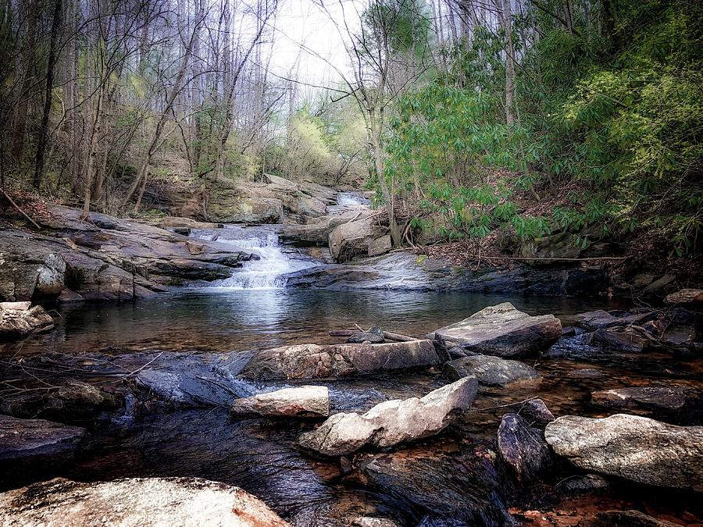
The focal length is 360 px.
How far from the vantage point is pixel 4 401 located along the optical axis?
2.79 meters

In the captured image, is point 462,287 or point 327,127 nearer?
point 462,287

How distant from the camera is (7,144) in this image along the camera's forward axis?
1142cm

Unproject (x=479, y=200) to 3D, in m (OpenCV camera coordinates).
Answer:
(3.20, -1.58, 8.95)

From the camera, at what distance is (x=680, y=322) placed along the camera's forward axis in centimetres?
473

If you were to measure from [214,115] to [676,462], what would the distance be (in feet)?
75.2

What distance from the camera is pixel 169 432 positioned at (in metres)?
2.59

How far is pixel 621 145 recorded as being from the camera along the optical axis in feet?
20.3

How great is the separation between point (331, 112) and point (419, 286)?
24813mm

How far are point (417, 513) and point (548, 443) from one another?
0.94 meters

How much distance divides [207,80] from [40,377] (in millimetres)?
21084

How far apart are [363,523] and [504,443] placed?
1007 mm

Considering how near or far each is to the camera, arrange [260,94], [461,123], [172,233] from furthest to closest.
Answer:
[260,94] > [172,233] > [461,123]

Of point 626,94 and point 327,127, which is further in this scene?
point 327,127

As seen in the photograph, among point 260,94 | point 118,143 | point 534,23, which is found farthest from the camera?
point 260,94

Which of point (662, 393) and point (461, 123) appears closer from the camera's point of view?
point (662, 393)

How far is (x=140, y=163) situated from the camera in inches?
678

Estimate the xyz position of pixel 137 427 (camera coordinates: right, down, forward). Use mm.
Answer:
(-1602, 1226, 2670)

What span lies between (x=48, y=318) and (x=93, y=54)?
46.0ft

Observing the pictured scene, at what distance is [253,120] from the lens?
24844mm

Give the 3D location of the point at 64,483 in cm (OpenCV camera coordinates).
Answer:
(-121, 93, 150)

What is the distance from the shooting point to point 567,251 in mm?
9656

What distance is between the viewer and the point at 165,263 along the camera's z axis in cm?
1150
